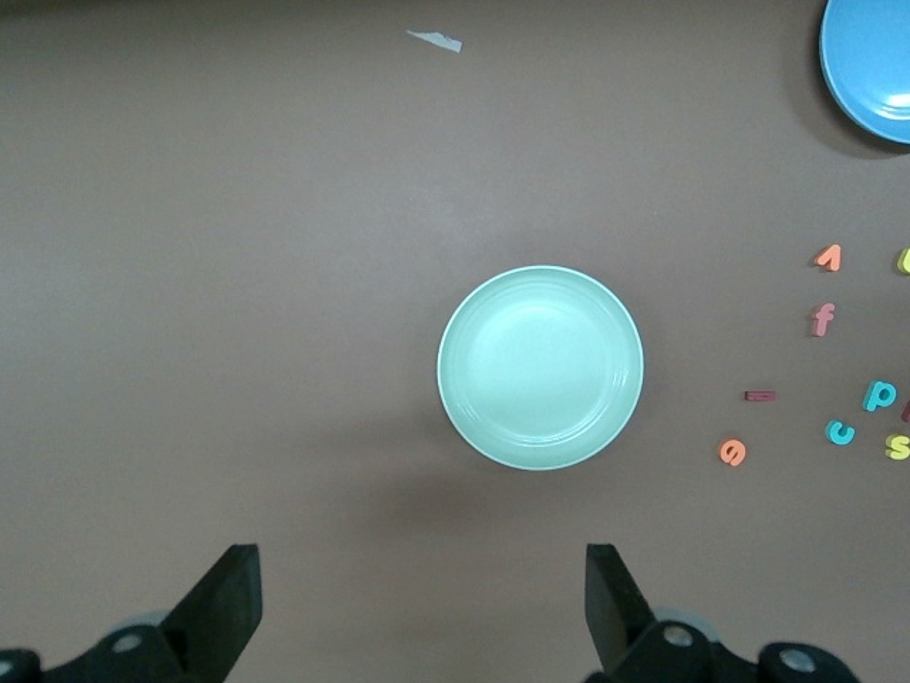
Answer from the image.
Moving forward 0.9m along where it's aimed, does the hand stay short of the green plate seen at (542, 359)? No
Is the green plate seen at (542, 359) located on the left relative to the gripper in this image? No
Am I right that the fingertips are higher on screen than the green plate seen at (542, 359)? No
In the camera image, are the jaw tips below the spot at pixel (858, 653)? No
